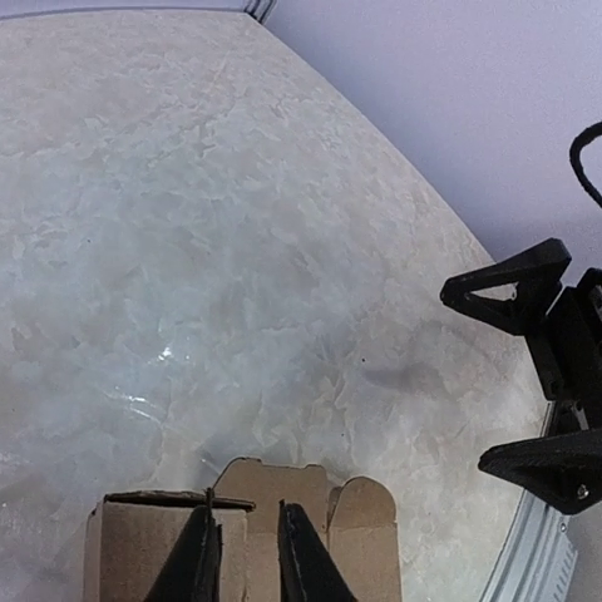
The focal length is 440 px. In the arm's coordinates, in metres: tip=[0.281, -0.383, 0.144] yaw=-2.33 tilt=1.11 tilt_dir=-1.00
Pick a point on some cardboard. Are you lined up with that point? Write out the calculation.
Cardboard: at (133, 527)
Spot straight below the gripper: (128, 542)
Error right in the picture ≈ -0.017 m
Error up in the picture ≈ 0.000 m
Picture right, in the arm's axes = (cos(yaw), sin(yaw)) = (cos(-2.33), sin(-2.33)) = (-0.688, -0.725)
Picture up, in the arm's axes = (-sin(yaw), cos(yaw)) = (0.725, -0.688)
Move = error right · picture right + error up · picture up = -0.017 · (-0.688, -0.725) + 0.000 · (0.725, -0.688) = (0.012, 0.012) m
Goal = tip + move = (0.281, -0.383) + (0.012, 0.012) = (0.293, -0.371) m
Distance to move = √(0.012² + 0.012²) = 0.017 m
Lined up (within 0.02 m)? 0.017 < 0.02, so yes
